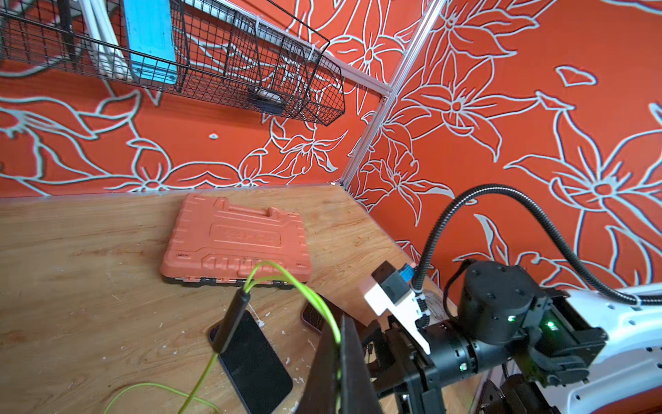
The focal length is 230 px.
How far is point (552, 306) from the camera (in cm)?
23.5
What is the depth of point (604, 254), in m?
0.555
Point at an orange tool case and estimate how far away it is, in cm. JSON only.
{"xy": [224, 236], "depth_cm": 45.6}
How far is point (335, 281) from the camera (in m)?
0.572
